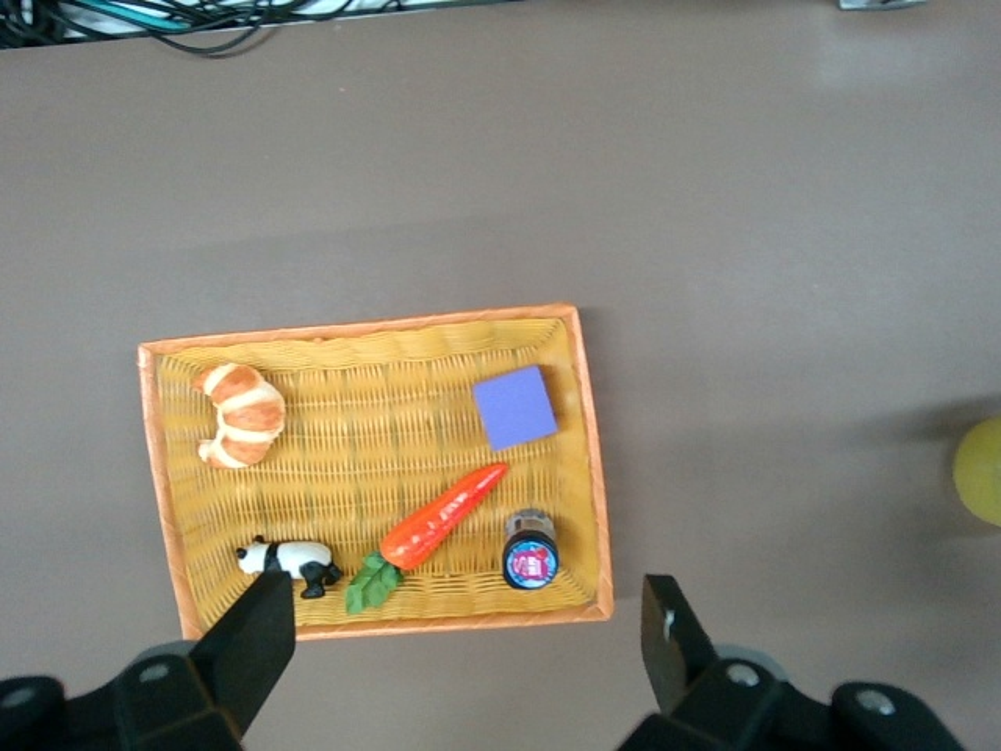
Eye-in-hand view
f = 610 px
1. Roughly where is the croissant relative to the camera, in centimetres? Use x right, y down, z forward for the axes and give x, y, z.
(-23.5, 1.9, 55.0)
